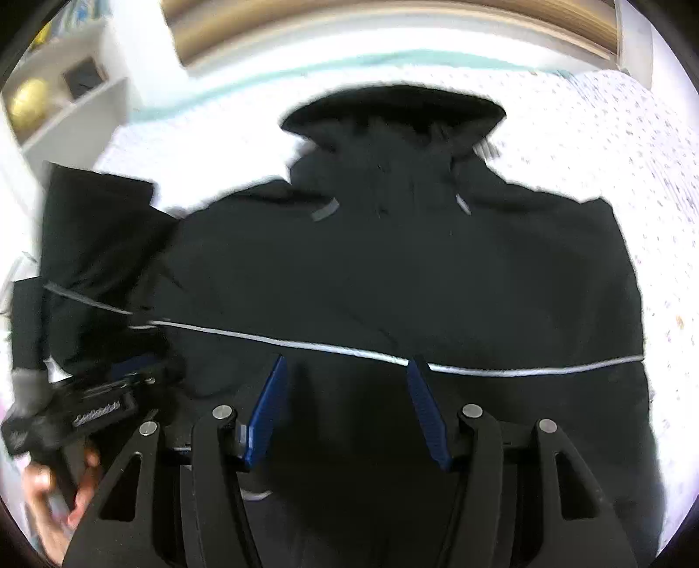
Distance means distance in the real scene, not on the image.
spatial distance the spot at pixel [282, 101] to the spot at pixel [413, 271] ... 21 inches
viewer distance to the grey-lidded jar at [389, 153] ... Not in this picture
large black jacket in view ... Yes
